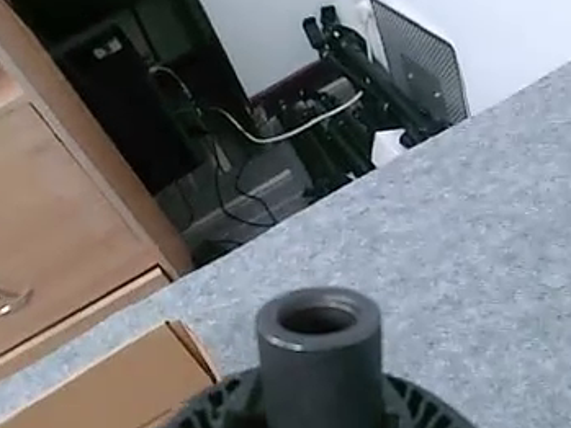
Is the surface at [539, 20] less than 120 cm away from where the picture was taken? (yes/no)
Yes
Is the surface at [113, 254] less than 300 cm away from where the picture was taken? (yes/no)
Yes
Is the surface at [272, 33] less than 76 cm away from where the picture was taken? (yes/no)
No
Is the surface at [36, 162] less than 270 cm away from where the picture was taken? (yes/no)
Yes
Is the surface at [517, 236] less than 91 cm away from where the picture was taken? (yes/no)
Yes
